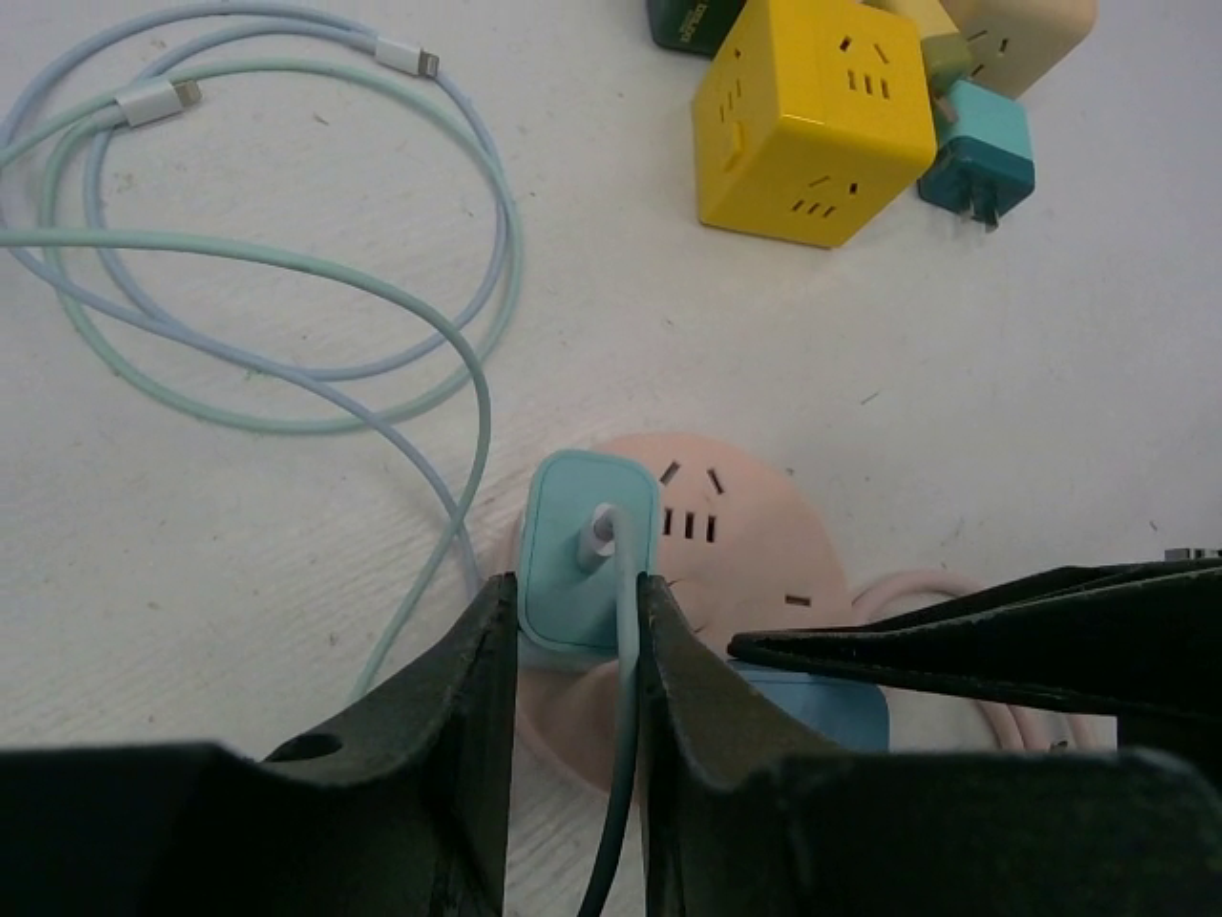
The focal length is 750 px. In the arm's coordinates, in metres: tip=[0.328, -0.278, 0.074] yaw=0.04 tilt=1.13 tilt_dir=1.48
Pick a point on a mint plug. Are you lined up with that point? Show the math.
Mint plug: at (583, 566)
Going straight down, the gripper lands at: (582, 587)
Error right in the picture ≈ -0.001 m
Error up in the picture ≈ 0.004 m
Picture right, in the arm's axes = (cos(yaw), sin(yaw)) = (cos(0.04), sin(0.04)) = (0.999, 0.040)
Picture up, in the arm's axes = (-sin(yaw), cos(yaw)) = (-0.040, 0.999)
Move = error right × picture right + error up × picture up = -0.001 × (0.999, 0.040) + 0.004 × (-0.040, 0.999) = (-0.001, 0.004) m
Goal = tip + move = (0.328, -0.278) + (-0.001, 0.004) = (0.327, -0.274) m
Distance to move = √((-0.001)² + 0.004²) = 0.004 m
Lined up (within 0.02 m)? 0.004 < 0.02, so yes
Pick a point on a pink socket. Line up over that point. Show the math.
Pink socket: at (736, 533)
Going straight down, the gripper lands at: (582, 587)
Error right in the picture ≈ 0.053 m
Error up in the picture ≈ 0.021 m
Picture right, in the arm's axes = (cos(yaw), sin(yaw)) = (cos(0.04), sin(0.04)) = (0.999, 0.040)
Picture up, in the arm's axes = (-sin(yaw), cos(yaw)) = (-0.040, 0.999)
Move = error right × picture right + error up × picture up = 0.053 × (0.999, 0.040) + 0.021 × (-0.040, 0.999) = (0.052, 0.023) m
Goal = tip + move = (0.328, -0.278) + (0.052, 0.023) = (0.380, -0.255) m
Distance to move = √(0.052² + 0.023²) = 0.057 m
Lined up to begin with (within 0.02 m)? 0.057 ≥ 0.02, so no
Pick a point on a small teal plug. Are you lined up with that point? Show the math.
Small teal plug: at (974, 163)
Going straight down, the gripper lands at: (582, 587)
Error right in the picture ≈ 0.169 m
Error up in the picture ≈ 0.178 m
Picture right, in the arm's axes = (cos(yaw), sin(yaw)) = (cos(0.04), sin(0.04)) = (0.999, 0.040)
Picture up, in the arm's axes = (-sin(yaw), cos(yaw)) = (-0.040, 0.999)
Move = error right × picture right + error up × picture up = 0.169 × (0.999, 0.040) + 0.178 × (-0.040, 0.999) = (0.162, 0.185) m
Goal = tip + move = (0.328, -0.278) + (0.162, 0.185) = (0.490, -0.093) m
Distance to move = √(0.162² + 0.185²) = 0.246 m
Lined up (within 0.02 m)? 0.246 ≥ 0.02, so no
